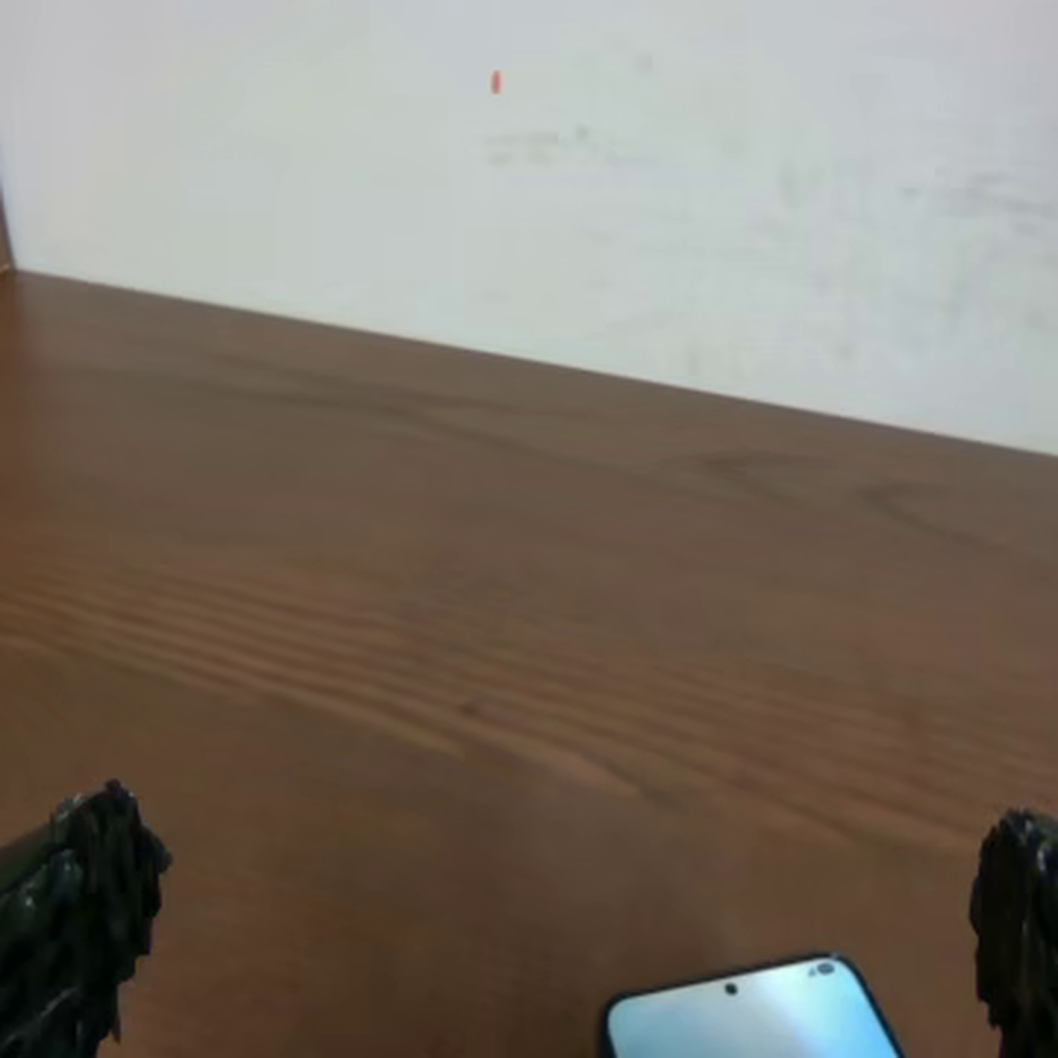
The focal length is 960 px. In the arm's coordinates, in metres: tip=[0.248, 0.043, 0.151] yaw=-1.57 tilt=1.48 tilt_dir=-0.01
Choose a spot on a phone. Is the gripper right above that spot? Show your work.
Phone: at (789, 1009)
Going straight down, the gripper lands: below the image
Offset right in the image ≈ 0.075 m
Offset up in the image ≈ 0.084 m
Image right, in the arm's axes = (cos(yaw), sin(yaw)) = (cos(-1.57), sin(-1.57)) = (0.001, -1.000)
Image up, in the arm's axes = (-sin(yaw), cos(yaw)) = (1.000, 0.001)
Move = offset right · image right + offset up · image up = 0.075 · (0.001, -1.000) + 0.084 · (1.000, 0.001) = (0.084, -0.075) m
Goal = tip + move = (0.248, 0.043) + (0.084, -0.075) = (0.332, -0.032) m
Distance to move = √(0.084² + (-0.075)²) = 0.113 m
Lined up (within 0.02 m)? 0.113 ≥ 0.02, so no
